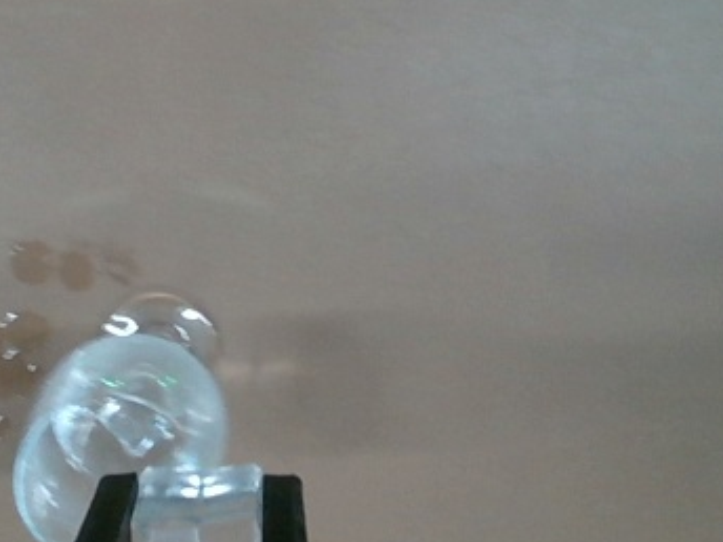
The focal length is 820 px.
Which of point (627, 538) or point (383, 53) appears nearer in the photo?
point (383, 53)

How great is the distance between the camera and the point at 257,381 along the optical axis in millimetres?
470

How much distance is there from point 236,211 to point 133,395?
0.192 meters

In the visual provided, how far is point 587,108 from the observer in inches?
18.74

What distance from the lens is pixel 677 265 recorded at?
1.629 feet

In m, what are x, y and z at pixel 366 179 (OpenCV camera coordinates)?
(0.002, -0.052, 0.463)

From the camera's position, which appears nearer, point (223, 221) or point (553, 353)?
point (223, 221)

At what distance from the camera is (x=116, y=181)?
44.2 centimetres

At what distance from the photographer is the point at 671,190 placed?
490mm

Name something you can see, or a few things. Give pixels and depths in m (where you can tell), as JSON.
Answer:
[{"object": "clear ice cube", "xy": [202, 538]}, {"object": "brown table", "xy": [459, 93], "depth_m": 0.464}, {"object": "wine glass", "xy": [106, 433]}]

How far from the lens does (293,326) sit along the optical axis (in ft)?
1.537

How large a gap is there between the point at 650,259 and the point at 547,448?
12.5 centimetres

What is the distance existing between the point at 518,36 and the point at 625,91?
6.9 cm

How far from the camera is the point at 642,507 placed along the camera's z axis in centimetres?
51.4

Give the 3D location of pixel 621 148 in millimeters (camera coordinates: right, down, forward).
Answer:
(146, -71, 482)

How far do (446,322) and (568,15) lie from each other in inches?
7.33

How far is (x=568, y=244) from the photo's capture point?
19.11 inches

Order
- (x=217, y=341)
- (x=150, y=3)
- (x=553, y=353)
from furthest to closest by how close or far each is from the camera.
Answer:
(x=553, y=353)
(x=217, y=341)
(x=150, y=3)
